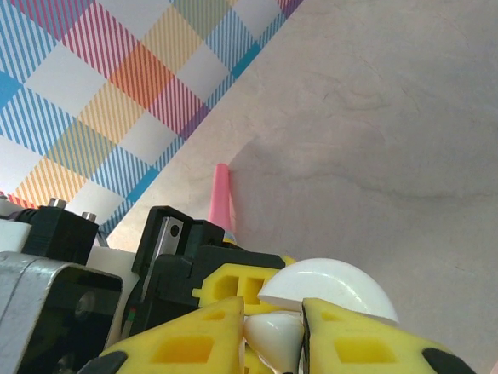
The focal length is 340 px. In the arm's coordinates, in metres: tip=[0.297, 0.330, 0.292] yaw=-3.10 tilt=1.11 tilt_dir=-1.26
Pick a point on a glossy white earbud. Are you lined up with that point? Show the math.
Glossy white earbud: pixel (273, 335)
Where the gripper would land, going straight down: (273, 315)
Offset right in the image ≈ 0.004 m
Offset up in the image ≈ -0.006 m
Image right, in the arm's axes = (cos(yaw), sin(yaw)) = (cos(-3.10), sin(-3.10)) = (-0.999, -0.042)
Image up, in the arm's axes = (-sin(yaw), cos(yaw)) = (0.042, -0.999)
Move = offset right * image right + offset up * image up = 0.004 * (-0.999, -0.042) + (-0.006) * (0.042, -0.999) = (-0.004, 0.006) m
New position = tip + move = (0.297, 0.330) + (-0.004, 0.006) = (0.293, 0.336) m
Distance to move = sqrt((-0.004)^2 + 0.006^2) = 0.007 m
Lined up (within 0.02 m)? 0.007 < 0.02, so yes
